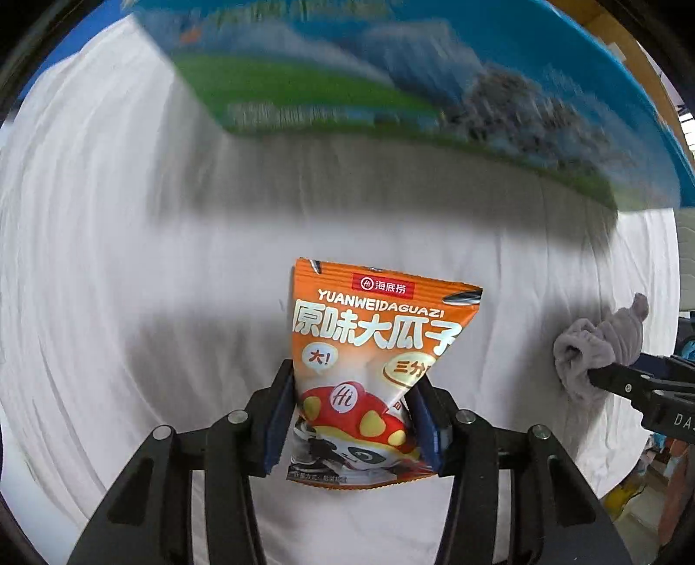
[request] Check whether the distance from the camera to the orange snack bag near x=373, y=369 is below 20 centimetres. Write 1 for yes and 0 for no.
[reply] 1
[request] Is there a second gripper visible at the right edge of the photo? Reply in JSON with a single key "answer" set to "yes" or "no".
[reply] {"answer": "yes"}
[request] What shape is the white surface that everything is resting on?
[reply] The white surface looks round, with a curved edge.
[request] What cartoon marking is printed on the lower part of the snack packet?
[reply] It has a cartoon panda-like face wearing a red hat with yellow spots.
[request] Taking depth into account, what's the distance between the orange snack bag near x=373, y=369 and point x=260, y=511?
[reply] ~17.0 centimetres
[request] Camera distance of point x=136, y=406?
[reply] ~13.0 centimetres
[request] Point x=154, y=190 is it farther from camera than point x=521, y=168? Write 1 for yes and 0 for no.
[reply] 0
